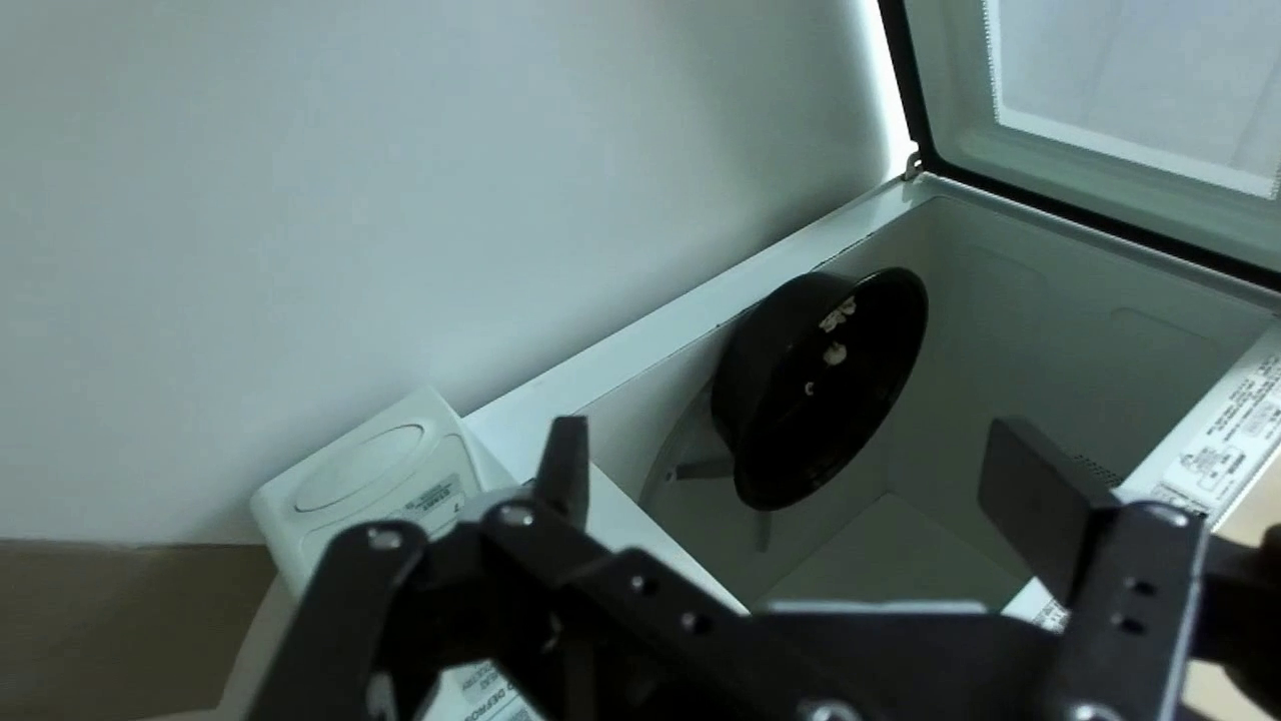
Does the bowl measure less than 9 centimetres from side to side? Yes or no?
no
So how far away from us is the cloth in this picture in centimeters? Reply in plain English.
I can't spot any cloth.
Locate the turntable and estimate the distance from the camera (centimeters).
(691, 469), 52.1 centimetres
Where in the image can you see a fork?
I don't see any fork in this image.
